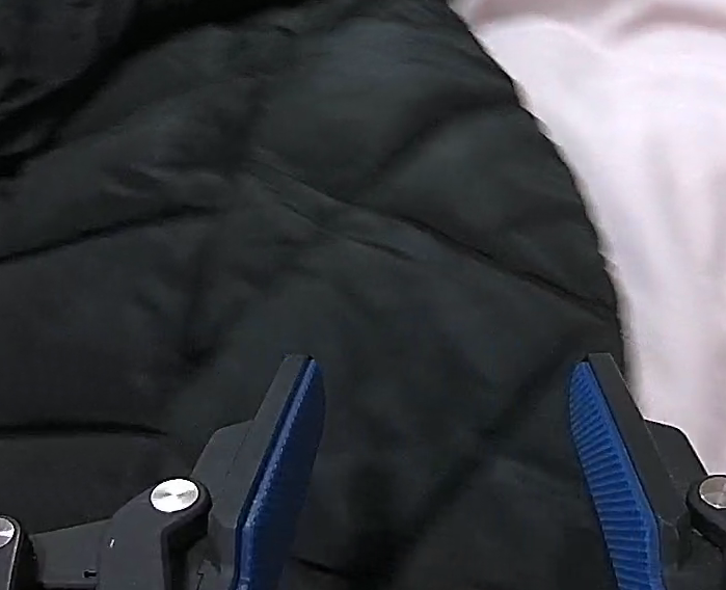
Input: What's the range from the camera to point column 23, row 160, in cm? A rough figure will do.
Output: approx. 28 cm
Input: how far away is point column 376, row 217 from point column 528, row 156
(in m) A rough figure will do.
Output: approx. 0.05 m
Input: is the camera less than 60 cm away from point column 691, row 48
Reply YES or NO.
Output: YES
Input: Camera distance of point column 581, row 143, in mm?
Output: approx. 228 mm
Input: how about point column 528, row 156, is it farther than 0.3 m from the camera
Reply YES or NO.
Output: NO
